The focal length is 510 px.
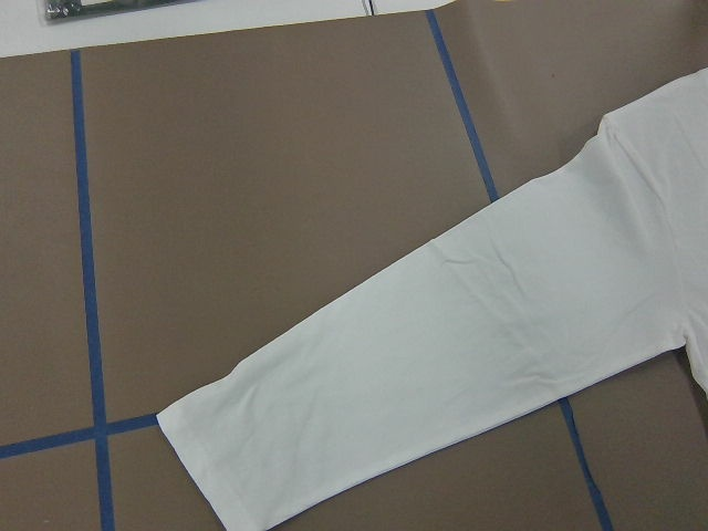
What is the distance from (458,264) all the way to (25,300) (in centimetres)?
39.7

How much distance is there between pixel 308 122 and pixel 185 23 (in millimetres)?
300

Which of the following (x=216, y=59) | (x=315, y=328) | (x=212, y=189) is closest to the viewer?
(x=315, y=328)

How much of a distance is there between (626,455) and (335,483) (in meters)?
0.261

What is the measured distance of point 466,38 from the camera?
0.600m

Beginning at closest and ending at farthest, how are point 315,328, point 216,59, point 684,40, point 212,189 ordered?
point 315,328 → point 212,189 → point 216,59 → point 684,40

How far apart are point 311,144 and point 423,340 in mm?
231

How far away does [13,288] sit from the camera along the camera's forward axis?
45.8 centimetres

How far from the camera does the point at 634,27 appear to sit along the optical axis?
0.632 metres

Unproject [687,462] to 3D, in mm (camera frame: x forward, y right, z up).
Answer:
(461, 300, -175)

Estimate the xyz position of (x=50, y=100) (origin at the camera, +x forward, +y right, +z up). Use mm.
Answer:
(523, -310, 172)

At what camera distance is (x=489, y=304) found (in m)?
0.493

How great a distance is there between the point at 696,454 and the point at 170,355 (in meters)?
0.481

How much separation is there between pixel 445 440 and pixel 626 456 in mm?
165

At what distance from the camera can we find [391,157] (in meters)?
0.538

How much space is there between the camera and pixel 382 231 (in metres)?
0.510

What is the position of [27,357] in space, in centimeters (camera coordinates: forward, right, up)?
(43.9, -28.1, -7.7)

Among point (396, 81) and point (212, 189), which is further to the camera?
point (396, 81)

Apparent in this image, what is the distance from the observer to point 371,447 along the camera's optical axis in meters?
0.441

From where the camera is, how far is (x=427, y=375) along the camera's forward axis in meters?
0.465

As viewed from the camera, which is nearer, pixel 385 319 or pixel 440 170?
pixel 385 319

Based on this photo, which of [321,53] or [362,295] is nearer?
[362,295]

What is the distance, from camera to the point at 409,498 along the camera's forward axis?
43.1 cm
